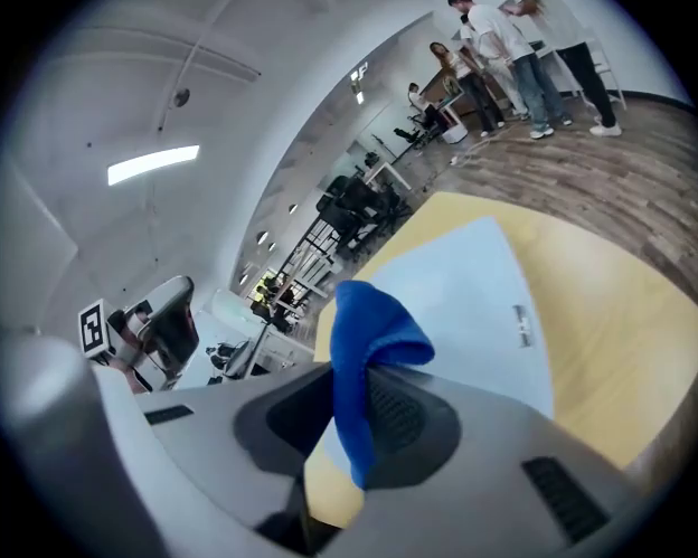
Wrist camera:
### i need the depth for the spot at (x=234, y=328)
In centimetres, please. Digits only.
456.7

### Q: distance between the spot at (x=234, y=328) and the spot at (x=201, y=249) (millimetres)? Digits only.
2502

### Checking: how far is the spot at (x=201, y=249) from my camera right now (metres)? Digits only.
3.942

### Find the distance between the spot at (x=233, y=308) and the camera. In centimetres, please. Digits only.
478.3

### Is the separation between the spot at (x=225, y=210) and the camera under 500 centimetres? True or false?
true

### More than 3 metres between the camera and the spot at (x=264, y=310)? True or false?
true

